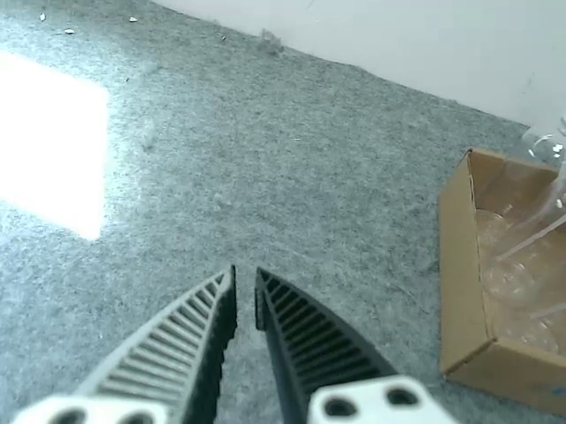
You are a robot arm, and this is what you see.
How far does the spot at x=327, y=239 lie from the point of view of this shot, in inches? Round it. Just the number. 13
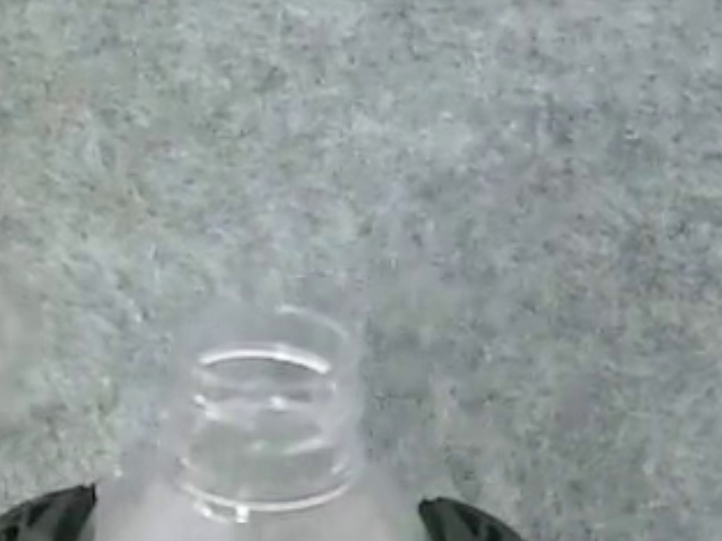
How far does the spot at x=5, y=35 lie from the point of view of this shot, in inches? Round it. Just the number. 10
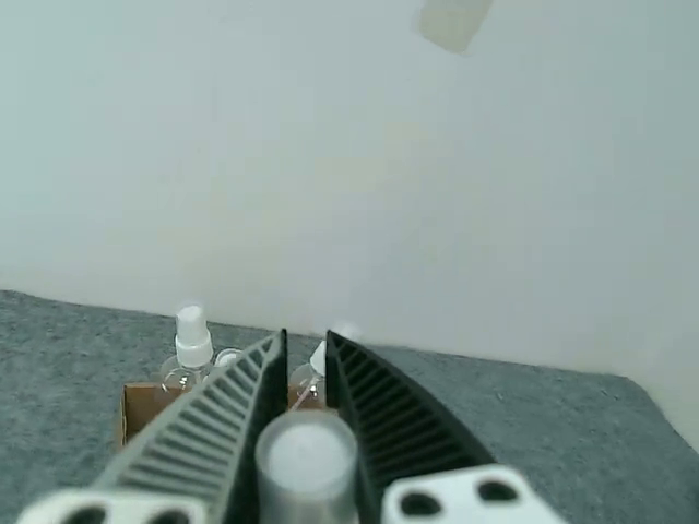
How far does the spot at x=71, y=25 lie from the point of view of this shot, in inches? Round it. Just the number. 17
